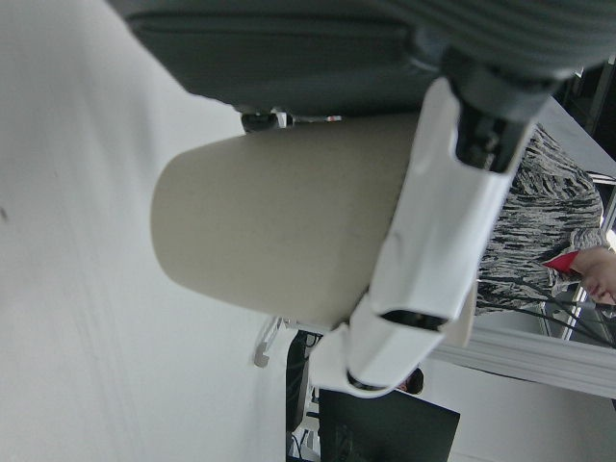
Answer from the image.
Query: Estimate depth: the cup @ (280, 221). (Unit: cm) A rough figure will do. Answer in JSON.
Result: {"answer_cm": 12}
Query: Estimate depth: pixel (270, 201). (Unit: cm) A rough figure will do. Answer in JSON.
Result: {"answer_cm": 12}
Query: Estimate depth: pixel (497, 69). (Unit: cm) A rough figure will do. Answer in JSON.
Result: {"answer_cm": 7}
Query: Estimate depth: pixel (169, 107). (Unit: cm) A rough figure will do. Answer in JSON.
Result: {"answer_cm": 31}
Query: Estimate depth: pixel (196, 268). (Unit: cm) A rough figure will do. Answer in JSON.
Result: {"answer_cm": 14}
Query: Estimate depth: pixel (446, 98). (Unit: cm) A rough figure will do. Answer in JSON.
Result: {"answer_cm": 8}
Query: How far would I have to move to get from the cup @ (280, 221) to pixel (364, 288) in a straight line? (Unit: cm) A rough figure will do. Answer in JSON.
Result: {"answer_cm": 3}
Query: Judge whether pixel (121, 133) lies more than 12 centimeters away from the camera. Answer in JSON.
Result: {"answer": true}
